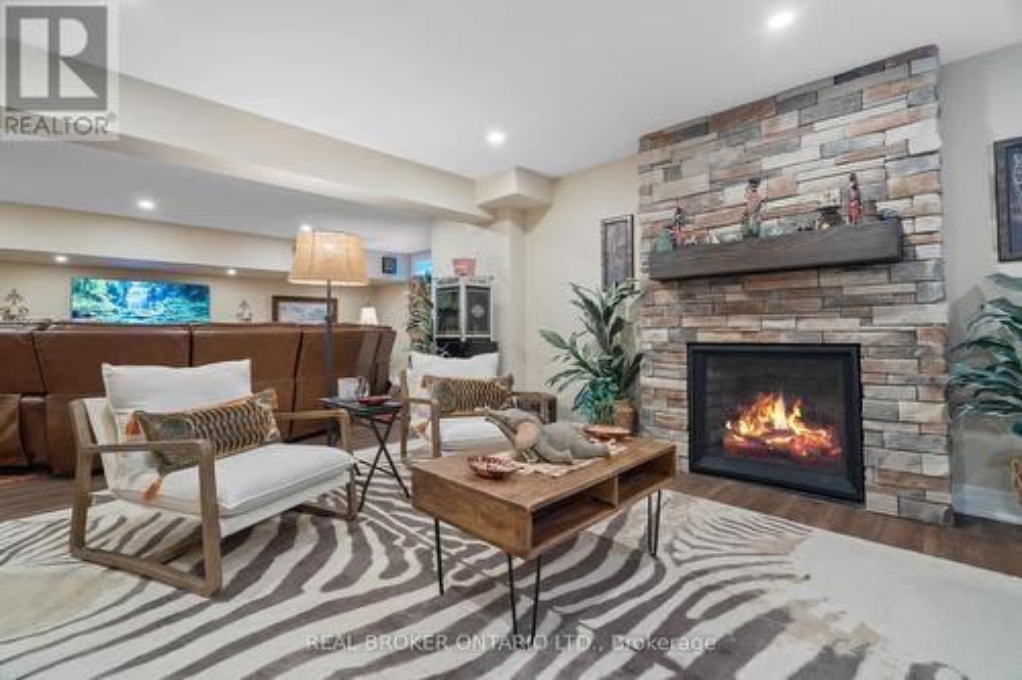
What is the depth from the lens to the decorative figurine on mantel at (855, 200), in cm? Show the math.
Edge pixels: (855, 172), (855, 223)
Actual span across the view ≈ 28.8 cm
Span in the image = 223 - 172 = 51 px
Focal length ≈ 470 px
Depth = focal length * actual span / span in the image = 470 * 28.8 / 51 = 265.4 cm
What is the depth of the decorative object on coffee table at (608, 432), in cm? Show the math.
Edge pixels: (586, 432), (632, 433)
Actual span across the view ≈ 22.0 cm
Span in the image = sqrt((632 - 586)^2 + (433 - 432)^2) = 46 px
Depth = focal length * actual span / span in the image = 470 * 22.0 / 46 = 224.8 cm
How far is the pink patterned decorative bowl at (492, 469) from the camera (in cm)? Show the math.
Edge pixels: (468, 466), (517, 469)
Actual span across the view ≈ 17.3 cm
Span in the image = sqrt((517 - 468)^2 + (469 - 466)^2) = 49 px
Depth = focal length * actual span / span in the image = 470 * 17.3 / 49 = 165.9 cm
